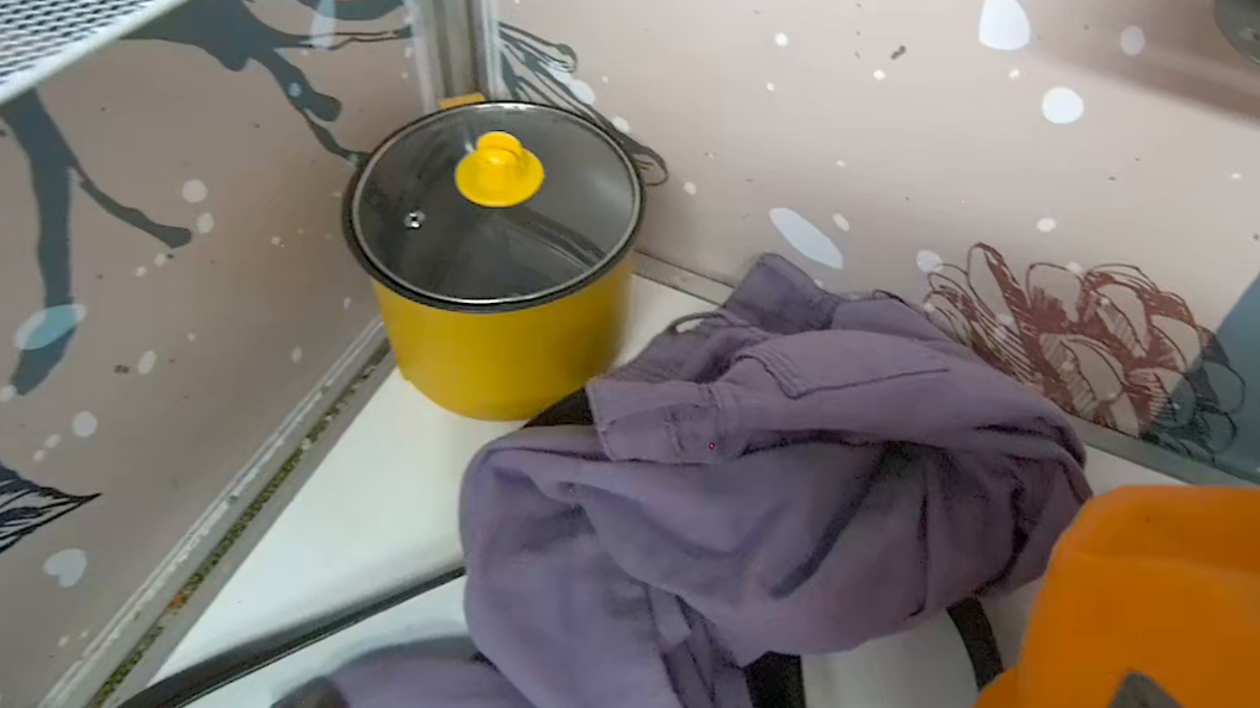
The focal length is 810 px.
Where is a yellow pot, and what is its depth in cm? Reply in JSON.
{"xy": [499, 197], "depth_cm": 45.9}
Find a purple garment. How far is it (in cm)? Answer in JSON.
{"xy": [809, 474], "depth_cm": 40.3}
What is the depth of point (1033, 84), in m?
0.48
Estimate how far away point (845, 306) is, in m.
0.57
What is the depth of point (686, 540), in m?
0.39
